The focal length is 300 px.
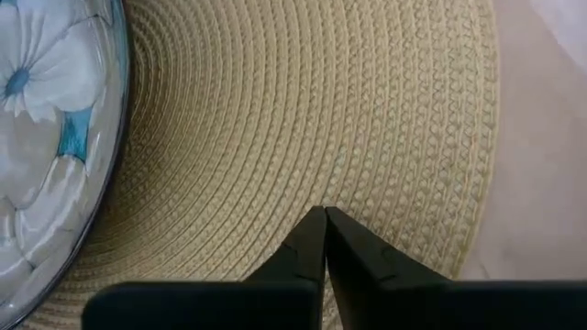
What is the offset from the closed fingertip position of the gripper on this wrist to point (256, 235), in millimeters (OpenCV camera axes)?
(-25, 7, 1)

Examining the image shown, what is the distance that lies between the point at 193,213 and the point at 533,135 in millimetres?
121

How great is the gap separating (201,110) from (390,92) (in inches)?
2.98

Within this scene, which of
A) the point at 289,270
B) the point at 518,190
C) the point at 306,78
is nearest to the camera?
the point at 289,270

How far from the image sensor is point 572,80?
9.1 centimetres

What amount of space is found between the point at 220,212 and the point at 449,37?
0.341 ft

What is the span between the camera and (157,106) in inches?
5.18

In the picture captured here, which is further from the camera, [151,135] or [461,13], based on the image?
[151,135]

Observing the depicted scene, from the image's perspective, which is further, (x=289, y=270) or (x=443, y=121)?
(x=443, y=121)

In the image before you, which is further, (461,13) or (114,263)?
(114,263)

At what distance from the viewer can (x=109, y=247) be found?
0.130 metres

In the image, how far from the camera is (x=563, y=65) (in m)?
0.092

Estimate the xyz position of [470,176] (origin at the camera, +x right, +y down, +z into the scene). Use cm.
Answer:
(5.6, 0.3, 9.4)

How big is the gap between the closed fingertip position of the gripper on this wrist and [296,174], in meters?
0.019

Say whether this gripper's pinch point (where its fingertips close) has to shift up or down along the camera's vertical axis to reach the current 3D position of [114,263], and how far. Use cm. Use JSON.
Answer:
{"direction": "down", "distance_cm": 2.3}

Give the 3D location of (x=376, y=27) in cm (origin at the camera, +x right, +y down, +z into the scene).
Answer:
(3.0, -5.1, 10.8)

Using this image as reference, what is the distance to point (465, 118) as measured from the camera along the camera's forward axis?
96 mm

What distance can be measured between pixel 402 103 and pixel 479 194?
0.125ft

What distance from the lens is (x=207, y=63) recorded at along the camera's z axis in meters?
0.127

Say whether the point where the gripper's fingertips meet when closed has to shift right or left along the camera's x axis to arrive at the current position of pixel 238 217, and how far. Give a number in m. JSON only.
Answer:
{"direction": "left", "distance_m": 0.032}

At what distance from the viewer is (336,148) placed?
10.6 cm

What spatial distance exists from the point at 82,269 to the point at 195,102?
9.1cm

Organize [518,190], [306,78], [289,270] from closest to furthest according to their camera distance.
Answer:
1. [289,270]
2. [518,190]
3. [306,78]

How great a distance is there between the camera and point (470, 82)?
9.7 cm

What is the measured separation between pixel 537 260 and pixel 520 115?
45mm

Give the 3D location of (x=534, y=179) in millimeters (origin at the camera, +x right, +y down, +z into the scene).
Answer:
(73, 4, 90)

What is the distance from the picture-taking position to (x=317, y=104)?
112mm
